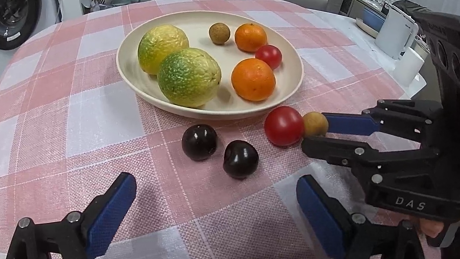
- More than 7 cm wide: is that true of the tomato @ [283, 122]? (Y/N)
= N
- What's the depth of the cream round plate @ [227, 105] in this frame, in centimetres? Just the number.
= 17.5
